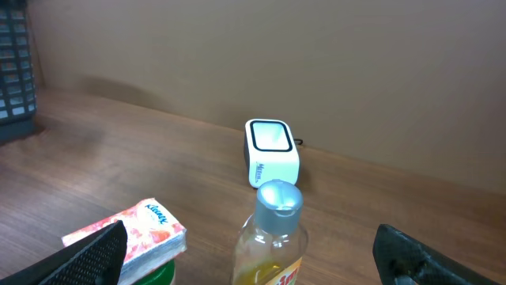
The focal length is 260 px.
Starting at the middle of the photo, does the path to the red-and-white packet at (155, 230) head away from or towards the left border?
towards

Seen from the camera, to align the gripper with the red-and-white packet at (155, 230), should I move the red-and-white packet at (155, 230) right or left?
right

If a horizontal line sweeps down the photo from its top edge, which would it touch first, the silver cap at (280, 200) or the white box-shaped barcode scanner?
the white box-shaped barcode scanner

